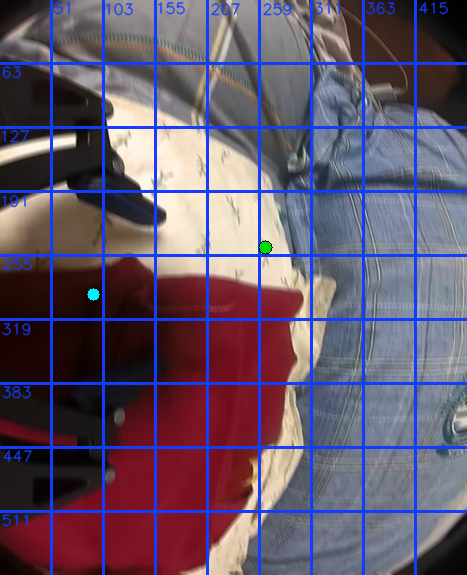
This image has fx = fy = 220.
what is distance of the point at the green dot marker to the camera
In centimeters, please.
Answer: 22.2 centimetres
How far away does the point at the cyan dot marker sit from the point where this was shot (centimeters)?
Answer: 10.5 centimetres
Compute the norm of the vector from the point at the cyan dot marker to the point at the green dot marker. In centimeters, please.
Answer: 16.8 centimetres
